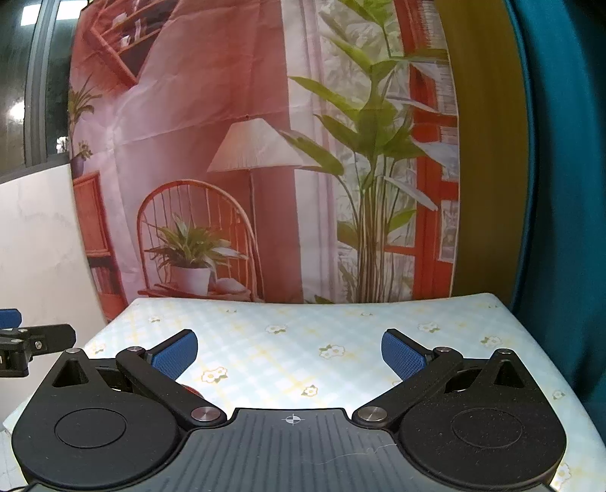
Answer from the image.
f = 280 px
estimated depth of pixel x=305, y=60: 53.7 cm
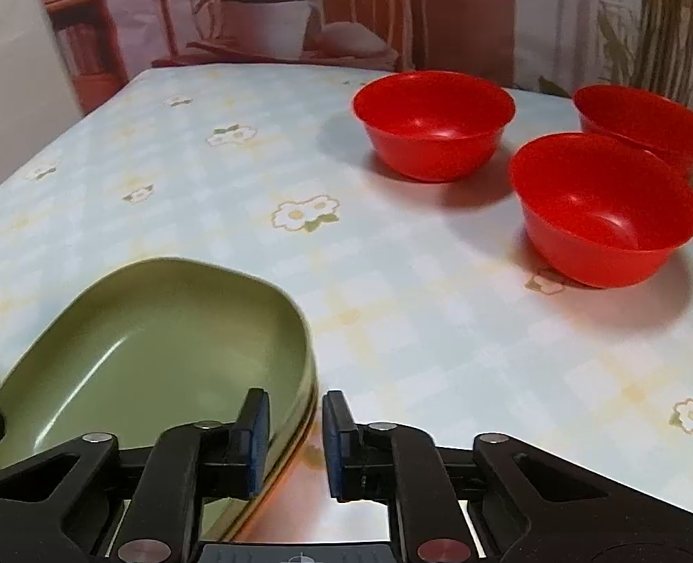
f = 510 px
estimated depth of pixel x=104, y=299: 20.3 cm
